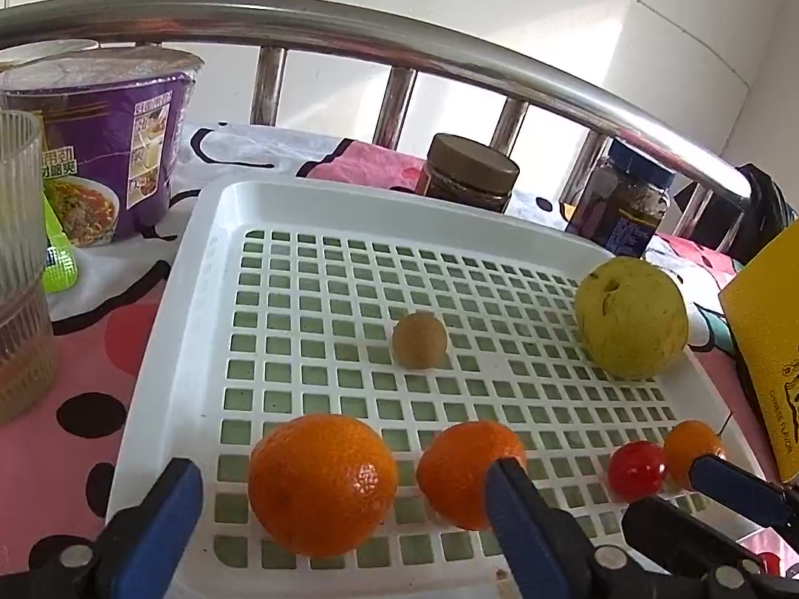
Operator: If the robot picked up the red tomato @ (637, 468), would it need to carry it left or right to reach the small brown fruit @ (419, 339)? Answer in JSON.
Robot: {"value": "left"}
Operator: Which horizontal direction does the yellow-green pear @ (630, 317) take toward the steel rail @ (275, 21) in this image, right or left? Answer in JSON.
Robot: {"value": "left"}
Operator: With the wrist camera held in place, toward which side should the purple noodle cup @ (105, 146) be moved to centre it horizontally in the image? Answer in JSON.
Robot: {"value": "right"}
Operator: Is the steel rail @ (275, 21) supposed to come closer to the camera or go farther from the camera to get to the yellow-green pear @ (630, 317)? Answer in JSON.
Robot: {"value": "closer"}
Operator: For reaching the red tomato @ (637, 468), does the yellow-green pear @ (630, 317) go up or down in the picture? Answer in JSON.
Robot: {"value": "down"}
